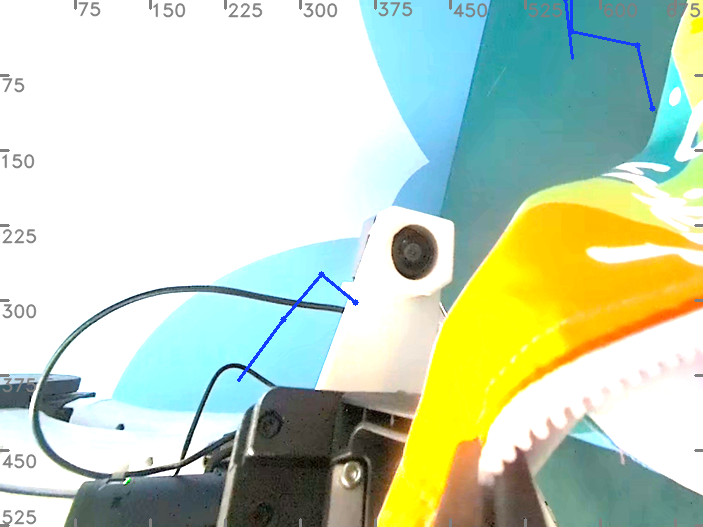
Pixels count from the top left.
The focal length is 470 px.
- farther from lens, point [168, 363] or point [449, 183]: point [168, 363]
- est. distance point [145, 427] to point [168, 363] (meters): 0.396
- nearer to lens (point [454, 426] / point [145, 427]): point [454, 426]
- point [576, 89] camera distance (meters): 0.360
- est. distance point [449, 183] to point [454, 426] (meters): 0.599
